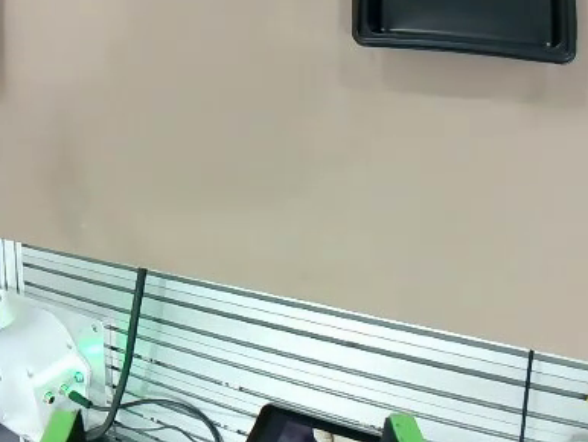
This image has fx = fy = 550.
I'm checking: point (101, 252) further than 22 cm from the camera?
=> Yes.
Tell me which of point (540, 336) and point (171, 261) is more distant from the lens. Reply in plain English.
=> Point (171, 261), I'd say.
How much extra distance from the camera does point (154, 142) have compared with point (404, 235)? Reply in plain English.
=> Point (154, 142) is 6.9 cm farther back.
